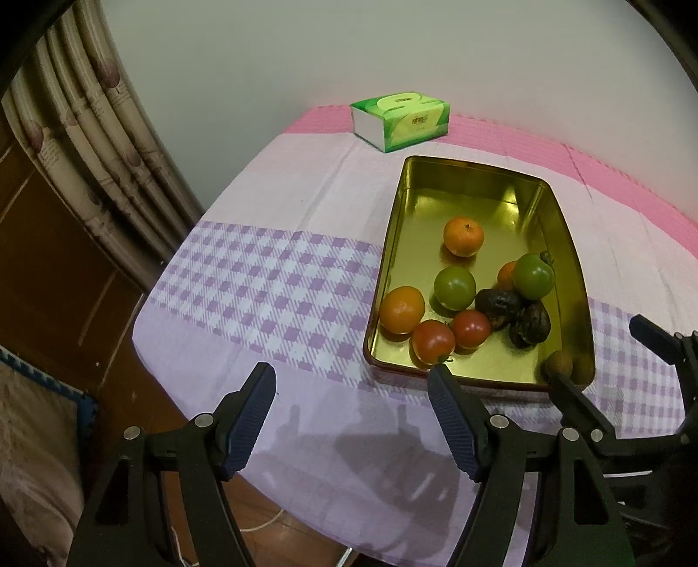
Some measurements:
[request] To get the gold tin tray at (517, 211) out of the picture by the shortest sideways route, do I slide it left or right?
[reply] Right
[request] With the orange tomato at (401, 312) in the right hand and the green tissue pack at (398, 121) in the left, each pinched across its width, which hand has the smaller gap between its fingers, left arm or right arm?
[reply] Right arm
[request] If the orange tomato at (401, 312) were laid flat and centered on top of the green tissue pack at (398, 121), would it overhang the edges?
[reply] No
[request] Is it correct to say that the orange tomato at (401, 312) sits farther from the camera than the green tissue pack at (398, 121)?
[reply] No
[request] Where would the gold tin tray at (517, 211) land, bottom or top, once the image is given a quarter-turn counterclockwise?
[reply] Top
